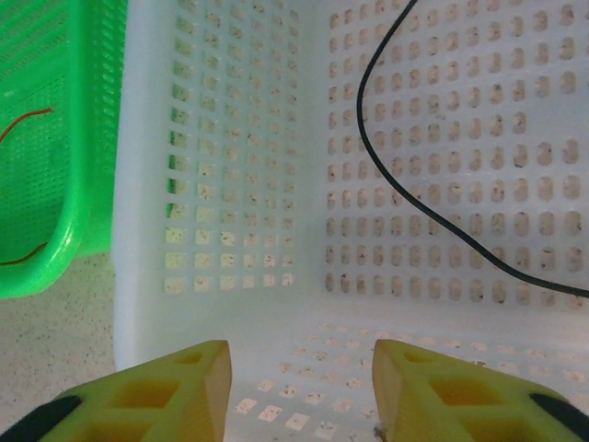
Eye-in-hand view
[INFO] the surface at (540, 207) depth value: 16.1 centimetres.
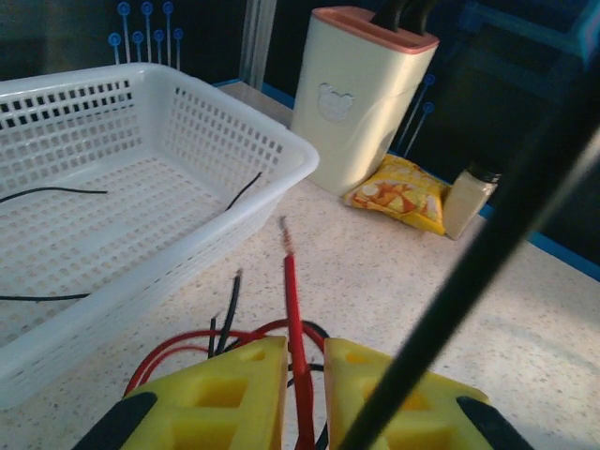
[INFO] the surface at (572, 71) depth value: 46.2 centimetres.
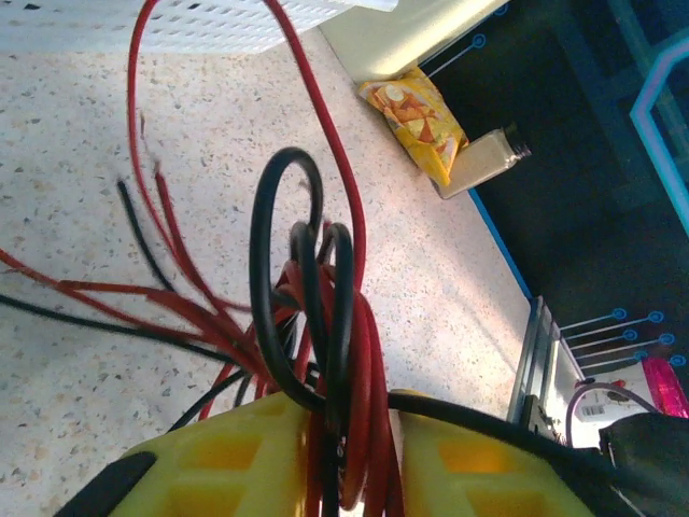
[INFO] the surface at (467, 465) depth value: 6.8 centimetres.
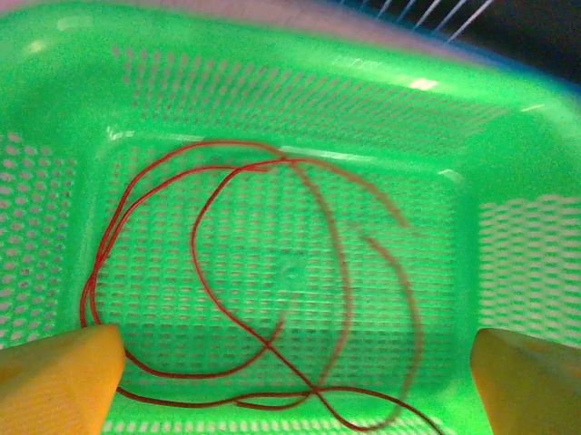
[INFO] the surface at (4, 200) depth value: 18.1 centimetres.
